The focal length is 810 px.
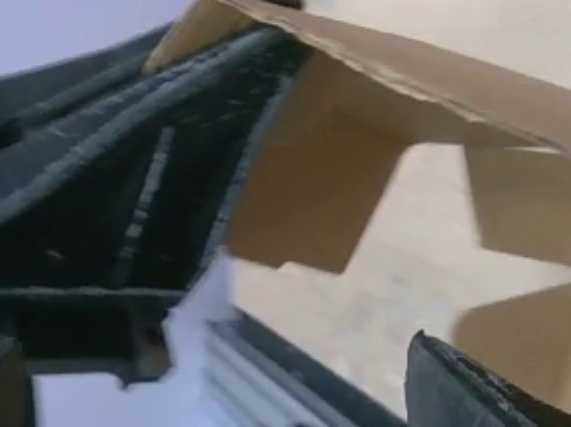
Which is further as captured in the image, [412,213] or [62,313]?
[412,213]

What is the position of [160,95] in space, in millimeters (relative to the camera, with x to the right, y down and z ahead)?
(-27, -26, 175)

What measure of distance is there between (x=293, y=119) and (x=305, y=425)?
16.22 inches

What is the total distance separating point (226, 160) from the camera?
195 millimetres

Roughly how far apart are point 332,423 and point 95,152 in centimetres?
41.3

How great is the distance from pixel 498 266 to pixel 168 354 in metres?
0.237

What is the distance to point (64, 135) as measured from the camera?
17.8cm

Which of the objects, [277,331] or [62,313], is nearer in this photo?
[62,313]

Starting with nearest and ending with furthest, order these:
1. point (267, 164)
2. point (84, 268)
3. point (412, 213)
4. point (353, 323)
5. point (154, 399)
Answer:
point (84, 268), point (267, 164), point (412, 213), point (353, 323), point (154, 399)

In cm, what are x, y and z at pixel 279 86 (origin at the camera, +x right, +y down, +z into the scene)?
(-0.2, -2.8, 18.3)

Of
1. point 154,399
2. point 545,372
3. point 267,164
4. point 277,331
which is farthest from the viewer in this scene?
point 154,399

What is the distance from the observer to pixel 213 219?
20.6 centimetres

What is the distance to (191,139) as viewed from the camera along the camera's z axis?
18.6cm

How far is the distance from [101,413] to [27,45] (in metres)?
0.339

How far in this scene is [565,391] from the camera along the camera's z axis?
1.131ft

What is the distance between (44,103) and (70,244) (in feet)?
0.115

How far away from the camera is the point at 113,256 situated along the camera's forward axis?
20.2 cm

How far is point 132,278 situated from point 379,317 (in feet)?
1.048

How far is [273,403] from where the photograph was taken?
2.092 ft

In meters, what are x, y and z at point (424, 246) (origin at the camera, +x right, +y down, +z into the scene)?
(0.078, 0.019, 0.464)

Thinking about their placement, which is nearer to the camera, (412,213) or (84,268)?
(84,268)

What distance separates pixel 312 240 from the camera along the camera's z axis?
244mm

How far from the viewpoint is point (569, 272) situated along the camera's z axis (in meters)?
0.362
